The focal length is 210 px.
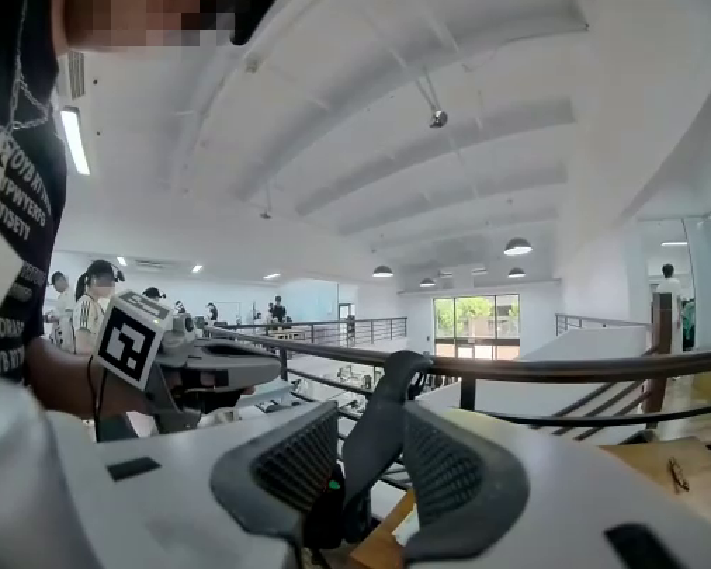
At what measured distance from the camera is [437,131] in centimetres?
255.9

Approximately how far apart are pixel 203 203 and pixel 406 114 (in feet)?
12.939

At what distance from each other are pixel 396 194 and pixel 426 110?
6.769 ft

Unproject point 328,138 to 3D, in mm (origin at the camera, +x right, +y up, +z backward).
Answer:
(-423, 2108, -2759)

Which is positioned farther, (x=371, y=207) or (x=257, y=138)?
(x=371, y=207)

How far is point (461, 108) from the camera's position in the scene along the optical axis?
6.833ft

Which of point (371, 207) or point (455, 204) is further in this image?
point (371, 207)

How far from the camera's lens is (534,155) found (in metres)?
2.504

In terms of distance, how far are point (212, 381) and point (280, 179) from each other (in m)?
4.224

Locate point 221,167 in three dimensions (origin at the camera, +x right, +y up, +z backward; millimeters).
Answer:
(-2197, 1897, -2975)

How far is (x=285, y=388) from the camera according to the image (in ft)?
4.201

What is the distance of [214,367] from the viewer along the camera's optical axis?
189 millimetres

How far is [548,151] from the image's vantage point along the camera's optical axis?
7.620 feet

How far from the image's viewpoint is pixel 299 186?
3.982 meters

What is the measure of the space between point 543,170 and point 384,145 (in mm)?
2965

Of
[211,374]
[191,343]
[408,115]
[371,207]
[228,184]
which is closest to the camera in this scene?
[211,374]

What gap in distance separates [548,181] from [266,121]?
15.319 feet

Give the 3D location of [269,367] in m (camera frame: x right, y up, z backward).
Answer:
(-0.098, -0.091, -0.221)

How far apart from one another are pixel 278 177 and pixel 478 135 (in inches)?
132.09

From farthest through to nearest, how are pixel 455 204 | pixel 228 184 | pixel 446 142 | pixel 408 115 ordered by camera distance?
pixel 455 204, pixel 228 184, pixel 446 142, pixel 408 115

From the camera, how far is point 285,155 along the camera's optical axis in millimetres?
2876

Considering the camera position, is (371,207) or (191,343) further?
(371,207)

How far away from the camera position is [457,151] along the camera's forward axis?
265.3 cm
